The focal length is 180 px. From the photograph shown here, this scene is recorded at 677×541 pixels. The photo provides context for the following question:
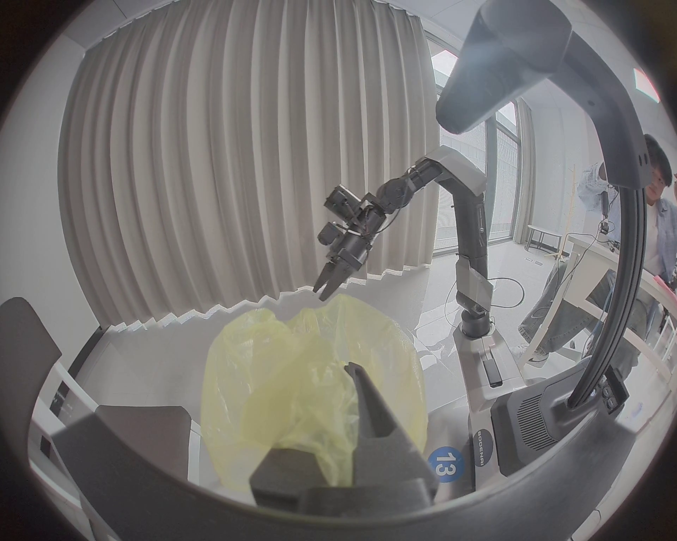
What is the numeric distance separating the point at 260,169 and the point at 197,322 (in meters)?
1.225

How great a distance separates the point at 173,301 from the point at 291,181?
131.5 cm

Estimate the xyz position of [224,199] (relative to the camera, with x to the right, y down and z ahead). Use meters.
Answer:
(-0.765, -0.486, 1.059)

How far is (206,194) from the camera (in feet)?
3.281

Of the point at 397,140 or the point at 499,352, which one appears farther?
the point at 397,140

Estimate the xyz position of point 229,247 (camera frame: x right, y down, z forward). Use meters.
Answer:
(-0.801, -0.174, 1.215)

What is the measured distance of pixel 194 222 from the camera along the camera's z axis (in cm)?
103.8

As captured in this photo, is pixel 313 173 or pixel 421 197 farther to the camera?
pixel 421 197

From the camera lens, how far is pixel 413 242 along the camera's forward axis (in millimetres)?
1736

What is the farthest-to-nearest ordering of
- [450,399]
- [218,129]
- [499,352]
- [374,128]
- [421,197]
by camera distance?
[421,197] > [374,128] > [218,129] > [450,399] > [499,352]

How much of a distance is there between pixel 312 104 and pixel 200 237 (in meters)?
1.207

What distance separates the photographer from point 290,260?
140.0cm

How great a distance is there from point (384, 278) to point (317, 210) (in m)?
0.895

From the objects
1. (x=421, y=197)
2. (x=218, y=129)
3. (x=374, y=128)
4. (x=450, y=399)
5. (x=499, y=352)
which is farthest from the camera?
(x=421, y=197)

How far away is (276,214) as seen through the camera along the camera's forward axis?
123.8 cm

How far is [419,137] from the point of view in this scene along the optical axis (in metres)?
1.244

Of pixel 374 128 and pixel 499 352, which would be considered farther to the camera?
pixel 374 128

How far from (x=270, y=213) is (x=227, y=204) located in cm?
30.9

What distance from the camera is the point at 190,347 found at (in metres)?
0.949

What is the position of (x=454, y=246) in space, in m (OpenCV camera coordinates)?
(1.542, -0.331, 2.192)

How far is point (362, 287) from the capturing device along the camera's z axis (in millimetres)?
1598

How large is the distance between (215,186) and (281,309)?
1.007 meters

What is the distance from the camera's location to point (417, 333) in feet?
3.439
